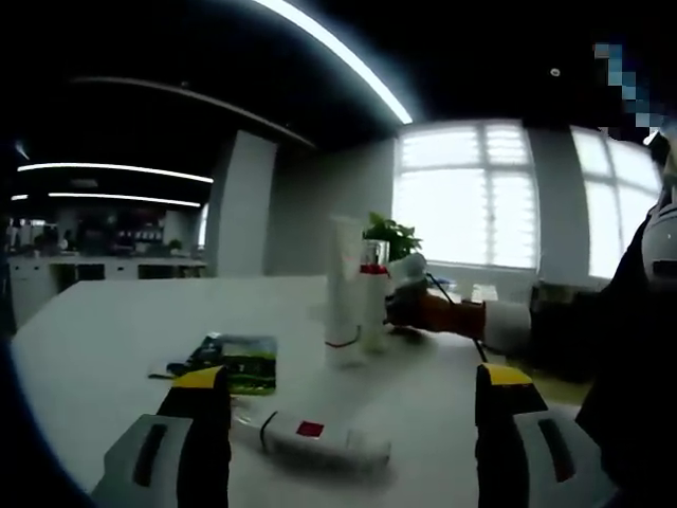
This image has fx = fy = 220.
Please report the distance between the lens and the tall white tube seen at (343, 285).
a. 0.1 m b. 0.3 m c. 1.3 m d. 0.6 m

b.

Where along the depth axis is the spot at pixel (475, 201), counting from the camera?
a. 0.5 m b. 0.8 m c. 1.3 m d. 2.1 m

d.

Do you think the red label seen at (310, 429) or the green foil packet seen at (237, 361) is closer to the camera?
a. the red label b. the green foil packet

a.

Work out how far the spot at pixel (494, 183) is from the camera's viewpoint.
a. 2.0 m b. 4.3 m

a.

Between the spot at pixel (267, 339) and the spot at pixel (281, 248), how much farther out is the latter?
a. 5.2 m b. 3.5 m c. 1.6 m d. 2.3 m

b.

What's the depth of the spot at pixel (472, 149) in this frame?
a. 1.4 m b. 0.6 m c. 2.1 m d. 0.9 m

c.

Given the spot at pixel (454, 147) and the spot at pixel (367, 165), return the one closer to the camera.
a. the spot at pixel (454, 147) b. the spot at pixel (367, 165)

a.

